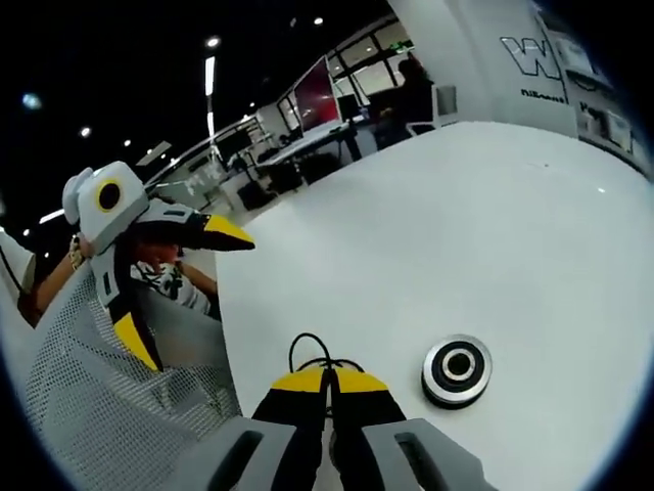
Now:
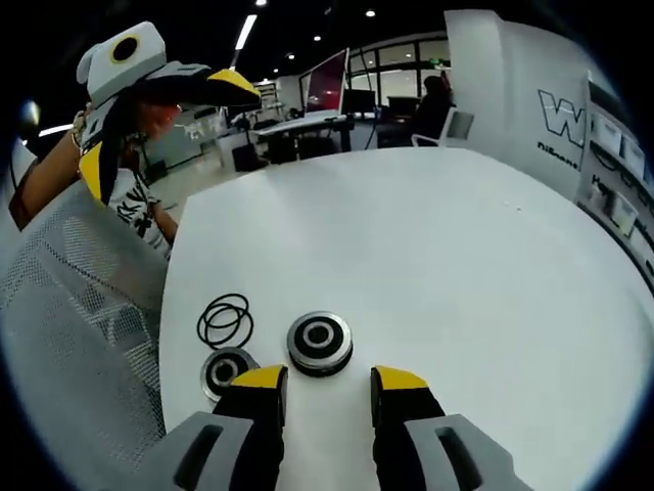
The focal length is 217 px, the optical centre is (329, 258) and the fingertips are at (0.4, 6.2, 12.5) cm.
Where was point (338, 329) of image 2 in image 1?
[479, 355]
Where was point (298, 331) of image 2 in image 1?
[436, 363]
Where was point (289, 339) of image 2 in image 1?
[425, 373]
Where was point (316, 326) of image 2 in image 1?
[455, 355]
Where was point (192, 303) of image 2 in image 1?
[266, 359]
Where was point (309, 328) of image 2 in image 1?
[448, 358]
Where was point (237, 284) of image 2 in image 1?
[303, 325]
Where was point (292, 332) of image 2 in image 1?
[429, 365]
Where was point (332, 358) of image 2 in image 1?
[474, 389]
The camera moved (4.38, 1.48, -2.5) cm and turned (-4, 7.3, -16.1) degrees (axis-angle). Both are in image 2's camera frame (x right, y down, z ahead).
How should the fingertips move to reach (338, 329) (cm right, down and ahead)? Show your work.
Same point in image 1: (479, 355)
Lens distortion: too large to triangulate
Depth by eye ≈ 13.1 cm
Right of the camera ≈ 0.6 cm
Down from the camera ≈ 4.5 cm
From the fingertips = (right, down, depth) - fingertips = (0.6, 4.5, 13.1) - (0.4, 6.2, 12.5) = (0.2, -1.7, 0.6) cm
Between the fingers? maybe
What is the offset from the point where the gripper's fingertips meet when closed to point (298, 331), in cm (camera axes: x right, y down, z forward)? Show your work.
Same point in image 1: (436, 363)
Lens distortion: too large to triangulate
Depth by eye ≈ 13.4 cm
Right of the camera ≈ -2.0 cm
Down from the camera ≈ 4.7 cm
From the fingertips = (right, down, depth) - fingertips = (-2.0, 4.7, 13.4) - (0.4, 6.2, 12.5) = (-2.4, -1.5, 0.9) cm
Between the fingers? maybe
